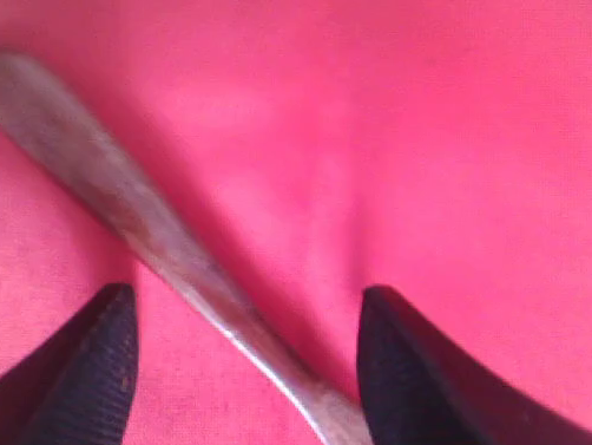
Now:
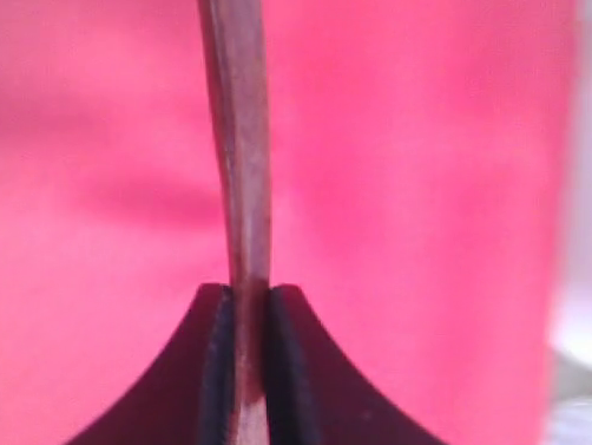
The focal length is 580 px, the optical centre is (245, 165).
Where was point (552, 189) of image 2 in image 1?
out of view
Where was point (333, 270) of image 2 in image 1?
[512, 182]
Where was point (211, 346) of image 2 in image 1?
on the gripper
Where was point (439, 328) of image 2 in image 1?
out of view
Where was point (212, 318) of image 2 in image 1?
on the gripper
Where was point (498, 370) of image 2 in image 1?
out of view
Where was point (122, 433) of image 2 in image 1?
on the gripper
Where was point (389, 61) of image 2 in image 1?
out of view
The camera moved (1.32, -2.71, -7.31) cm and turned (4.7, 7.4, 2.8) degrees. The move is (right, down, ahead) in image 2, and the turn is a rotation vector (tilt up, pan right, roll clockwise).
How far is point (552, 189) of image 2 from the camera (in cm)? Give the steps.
In image 1: out of view, so can't triangulate
Depth ≈ 23.7 cm
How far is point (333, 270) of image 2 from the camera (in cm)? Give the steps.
In image 1: (512, 182)
Lens distortion: small
With the camera's turn undone = (512, 182) rotated by (-4.7, -7.4, -2.8) degrees = (428, 217)
Parallax in x = 428 - 333 = 95 px
Pixels from centre = 428 - 245 = 183 px
Depth = (focal length * move right - pixels from centre * move ahead) / parallax = (580 * 1.32 - 183 * (-7.31)) / 95 = (765.6 - (-1337.73)) / 95 = 2103.33 / 95 = 22.1 cm
